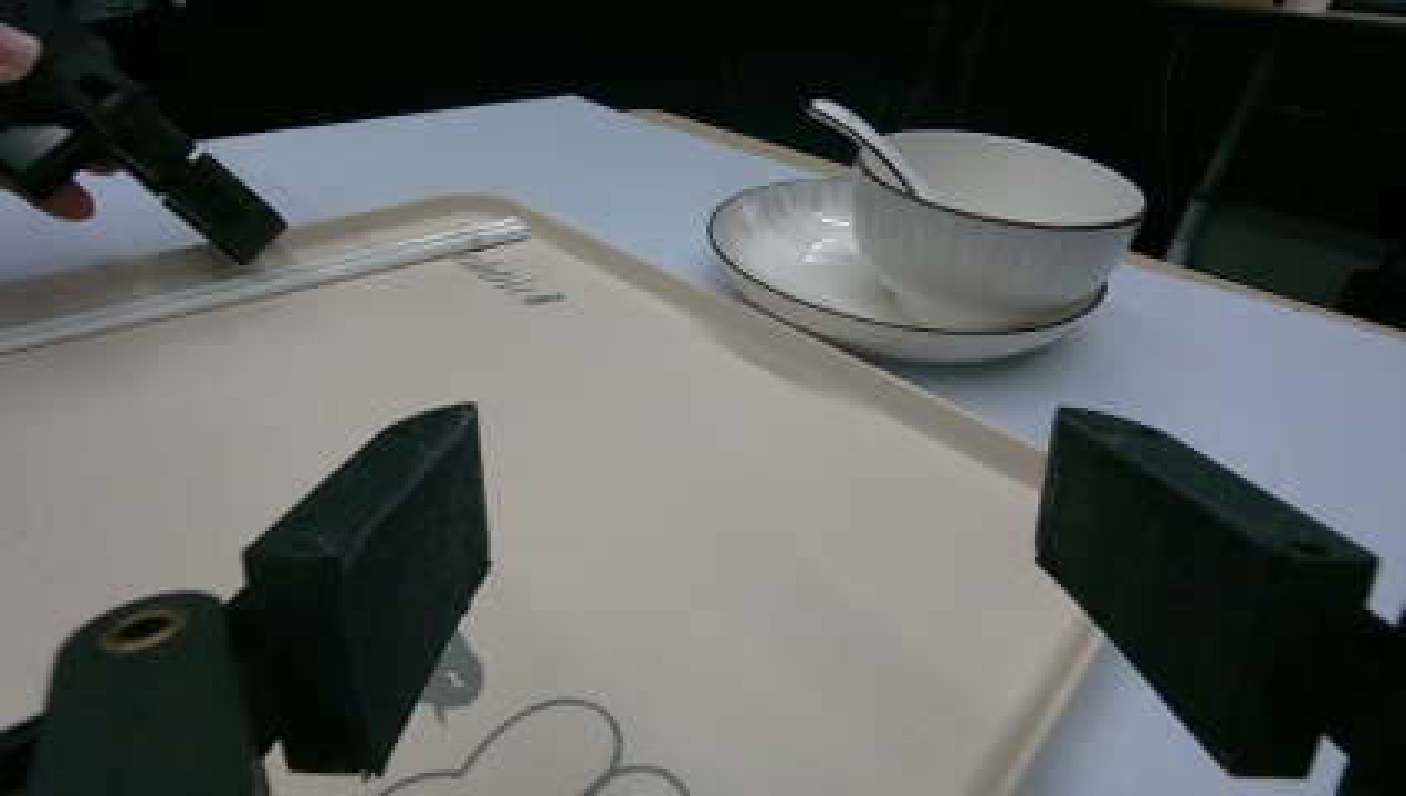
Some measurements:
Let's figure out how wide the bowl is. I need it in cm. Tell me briefly. Answer: Looks like 10.6 cm.
Measure how far the white plate seen at (777,227) and the bowl seen at (999,257) are from each other. I need it in cm. Answer in a sentence. Answer: It's about 14.4 cm.
Of the white plate and the bowl, which one is farther from the camera? Tell me briefly. Answer: Probably the white plate.
From where this photo was taken, how far away is the spoon? I need it in cm. Tell me briefly. Answer: 32.0 cm from the camera.
